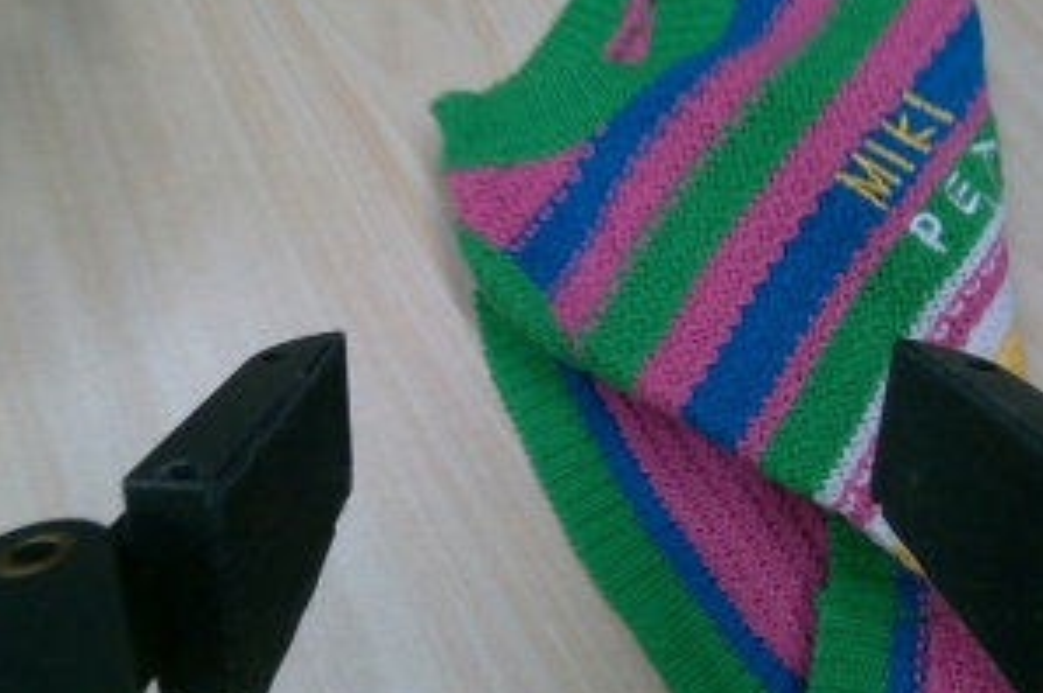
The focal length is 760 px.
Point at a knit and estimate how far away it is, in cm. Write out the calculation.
Pixel: (726, 180)
Edge pixels: (488, 353), (1010, 301)
Apparent span = √((1010 − 488)² + (353 − 301)²) = 525 px
Actual span ≈ 12.6 cm
Depth = focal length × actual span ÷ apparent span = 760 × 12.6 ÷ 525 = 18.2 cm
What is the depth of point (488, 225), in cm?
18.8
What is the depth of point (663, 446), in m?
0.19
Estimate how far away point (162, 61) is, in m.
0.24
